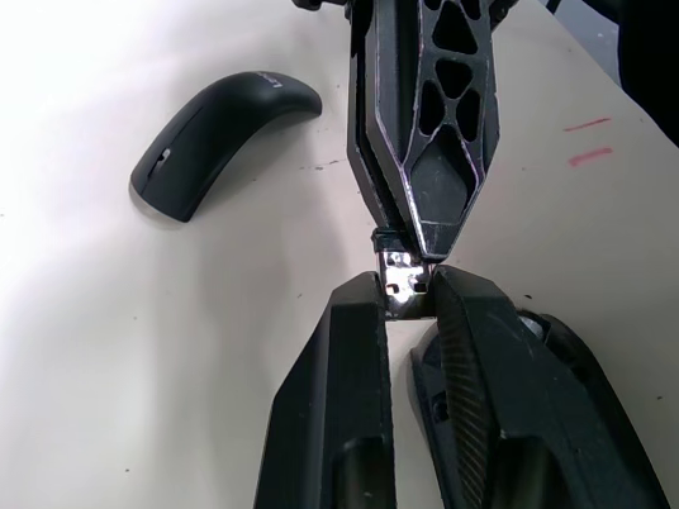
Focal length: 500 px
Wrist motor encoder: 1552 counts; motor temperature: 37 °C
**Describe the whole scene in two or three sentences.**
Dark gripper fingers reach in from the bottom of the view over a pale tabletop, and another dark gripper comes down from the top to meet them at a small piece with a shiny metal end. A curved black object lies on the table to the left, and another black object is partly hidden behind the fingers at the lower right. Two short red marks are on the table at the right.

**does the surface at [248, 263] sit further than 51 cm away from the lens
Answer in JSON.**
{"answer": false}

**In this image, is the point at [215, 139] over 30 cm away from the camera? Answer in JSON.**
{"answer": false}

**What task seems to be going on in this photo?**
Two grippers seem to be passing a small metal-ended piece from one to the other.

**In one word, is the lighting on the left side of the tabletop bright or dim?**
Bright

**How much depth separates the tiny greyish rectangular receiver at [399, 280] from the surface at [319, 274], in cm? Answer in JSON.**
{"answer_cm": 11.9}

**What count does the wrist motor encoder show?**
The wrist motor encoder shows 1552 counts.

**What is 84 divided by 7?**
84 divided by 7 is 12.

